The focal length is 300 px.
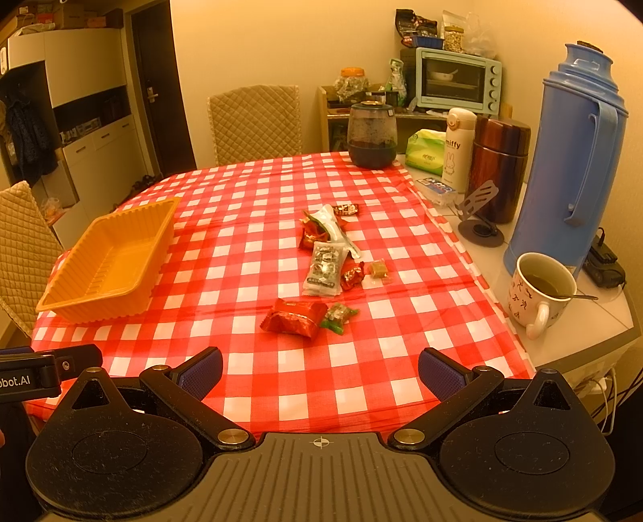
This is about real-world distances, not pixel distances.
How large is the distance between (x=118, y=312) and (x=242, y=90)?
122.5 cm

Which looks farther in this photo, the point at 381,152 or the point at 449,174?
the point at 381,152

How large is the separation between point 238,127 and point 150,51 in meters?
2.483

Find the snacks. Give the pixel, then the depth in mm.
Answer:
[323, 265], 396 mm

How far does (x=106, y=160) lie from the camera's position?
214.8cm

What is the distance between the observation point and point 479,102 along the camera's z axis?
112.7cm

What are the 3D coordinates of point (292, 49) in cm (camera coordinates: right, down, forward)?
(-14.5, -116.5, 120.8)

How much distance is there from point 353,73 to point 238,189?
3.233 feet

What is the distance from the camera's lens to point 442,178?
626 mm

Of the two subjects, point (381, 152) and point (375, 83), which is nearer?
point (381, 152)

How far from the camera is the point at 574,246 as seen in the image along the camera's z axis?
0.940 feet

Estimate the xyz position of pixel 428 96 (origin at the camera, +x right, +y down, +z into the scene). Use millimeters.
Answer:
(492, -823, 1128)

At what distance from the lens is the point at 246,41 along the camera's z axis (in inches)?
45.57

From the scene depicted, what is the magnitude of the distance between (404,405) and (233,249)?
35.6cm

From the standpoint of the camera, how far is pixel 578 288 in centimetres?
35.0

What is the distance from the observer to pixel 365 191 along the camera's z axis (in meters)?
0.617

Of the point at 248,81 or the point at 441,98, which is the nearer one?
the point at 441,98

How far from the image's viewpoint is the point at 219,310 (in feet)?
1.230
